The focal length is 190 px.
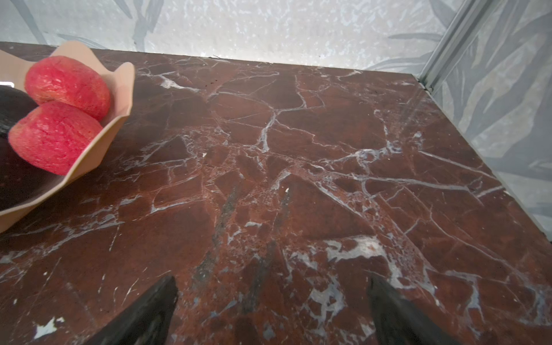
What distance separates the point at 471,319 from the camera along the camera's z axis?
0.475ft

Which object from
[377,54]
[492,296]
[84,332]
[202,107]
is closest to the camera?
[84,332]

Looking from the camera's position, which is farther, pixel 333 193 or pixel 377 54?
pixel 377 54

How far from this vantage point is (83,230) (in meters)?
0.17

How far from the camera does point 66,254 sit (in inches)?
6.04

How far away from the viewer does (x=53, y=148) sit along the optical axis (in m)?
0.15

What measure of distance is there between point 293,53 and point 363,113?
0.20 m

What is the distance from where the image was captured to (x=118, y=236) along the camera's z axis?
16.5 centimetres

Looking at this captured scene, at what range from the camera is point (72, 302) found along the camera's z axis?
135 millimetres

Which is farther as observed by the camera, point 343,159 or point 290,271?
point 343,159

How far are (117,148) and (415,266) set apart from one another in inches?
12.70

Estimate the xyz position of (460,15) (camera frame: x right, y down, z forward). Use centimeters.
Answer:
(33.1, -25.6, 33.6)

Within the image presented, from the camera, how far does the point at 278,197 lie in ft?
0.65

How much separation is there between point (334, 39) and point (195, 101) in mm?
295

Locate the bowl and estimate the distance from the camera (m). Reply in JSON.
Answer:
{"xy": [119, 98], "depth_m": 0.204}

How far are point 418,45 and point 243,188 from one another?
0.45m

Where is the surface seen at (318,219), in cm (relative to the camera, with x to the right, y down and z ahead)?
(4.7, 4.1, 18.7)

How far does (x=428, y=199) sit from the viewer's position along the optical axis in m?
0.21
